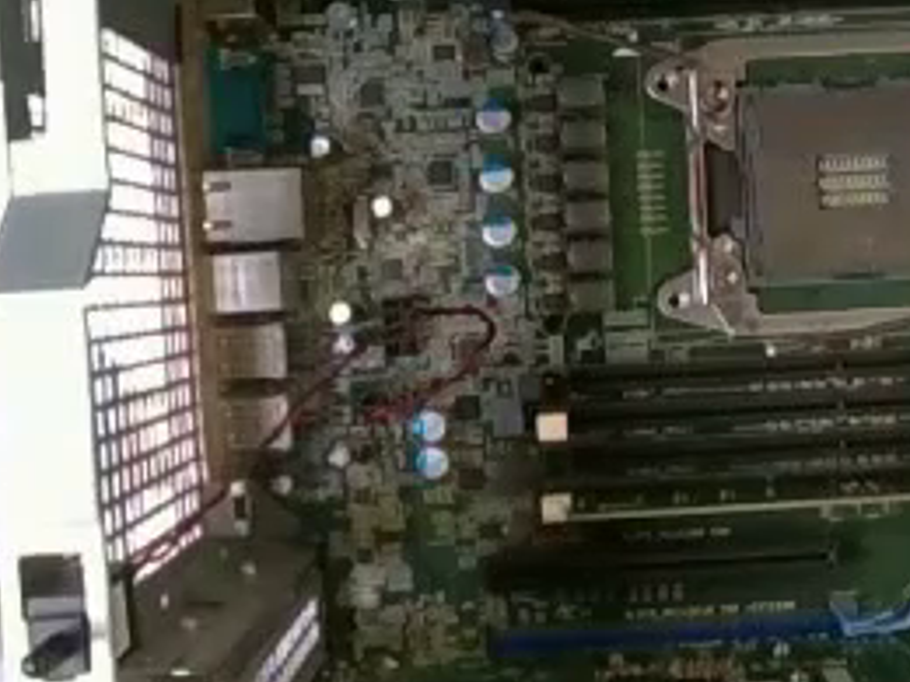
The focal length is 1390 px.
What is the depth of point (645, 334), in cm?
35.7
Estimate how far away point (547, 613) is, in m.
0.361
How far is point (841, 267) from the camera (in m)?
0.355
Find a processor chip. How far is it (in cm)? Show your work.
Location: (859, 183)
Edge pixels: (852, 90), (860, 279)
Apparent span = √((860 - 852)² + (279 - 90)²) = 189 px
Physical span ≈ 4.8 cm
Depth = focal length · physical span / apparent span = 1390 · 4.8 / 189 = 35.3 cm
